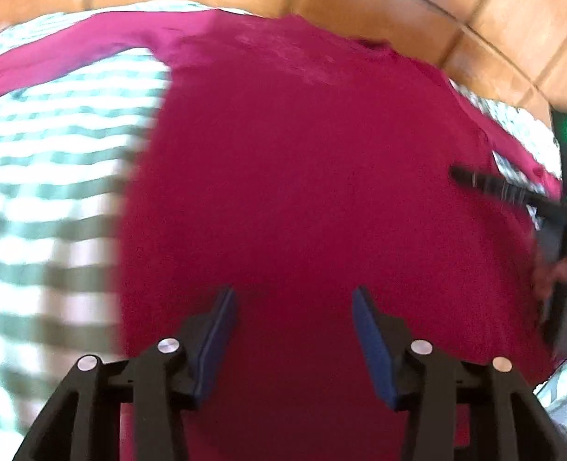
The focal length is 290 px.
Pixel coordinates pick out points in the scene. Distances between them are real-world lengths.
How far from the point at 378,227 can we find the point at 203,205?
0.346 ft

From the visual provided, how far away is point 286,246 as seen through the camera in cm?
14.9

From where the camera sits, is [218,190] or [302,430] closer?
[302,430]

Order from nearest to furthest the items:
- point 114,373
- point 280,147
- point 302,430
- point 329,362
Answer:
point 114,373 → point 302,430 → point 329,362 → point 280,147

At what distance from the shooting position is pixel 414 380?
63 millimetres

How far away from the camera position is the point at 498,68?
484mm

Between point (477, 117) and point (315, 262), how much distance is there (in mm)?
408

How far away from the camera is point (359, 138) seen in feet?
0.688

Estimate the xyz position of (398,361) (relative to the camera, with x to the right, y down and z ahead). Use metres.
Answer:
(0.032, 0.037, 0.069)

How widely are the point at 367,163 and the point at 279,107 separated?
3.13 inches

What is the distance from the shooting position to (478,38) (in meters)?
0.424

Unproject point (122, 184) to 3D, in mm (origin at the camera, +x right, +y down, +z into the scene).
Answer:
(-93, -26, 144)

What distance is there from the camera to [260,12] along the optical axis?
40.3 cm

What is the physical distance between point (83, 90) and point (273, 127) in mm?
177

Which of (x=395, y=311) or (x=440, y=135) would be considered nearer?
(x=395, y=311)

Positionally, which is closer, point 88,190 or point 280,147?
point 88,190

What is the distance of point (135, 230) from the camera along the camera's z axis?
13.2cm

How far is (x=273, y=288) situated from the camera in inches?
5.30

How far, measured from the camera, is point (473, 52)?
0.459 meters

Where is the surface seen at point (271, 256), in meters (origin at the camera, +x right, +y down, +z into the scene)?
(-0.006, 0.013, 0.144)

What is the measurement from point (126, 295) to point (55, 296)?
4.0 cm

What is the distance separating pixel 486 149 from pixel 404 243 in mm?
259

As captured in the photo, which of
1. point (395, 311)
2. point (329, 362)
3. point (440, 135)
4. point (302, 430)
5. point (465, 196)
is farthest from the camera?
point (440, 135)
